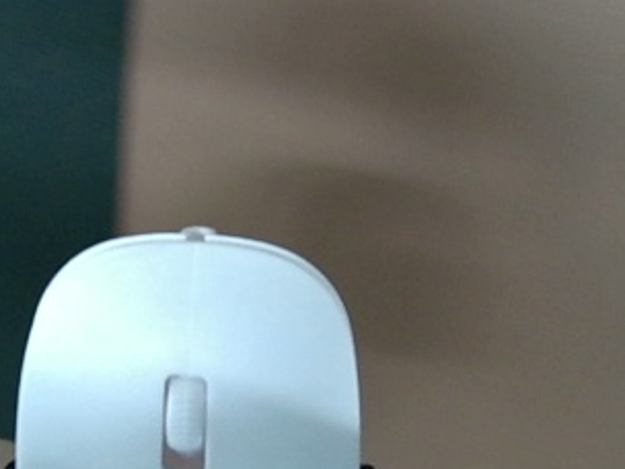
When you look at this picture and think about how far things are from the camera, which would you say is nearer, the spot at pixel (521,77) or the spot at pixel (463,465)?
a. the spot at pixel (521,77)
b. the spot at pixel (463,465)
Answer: a. the spot at pixel (521,77)
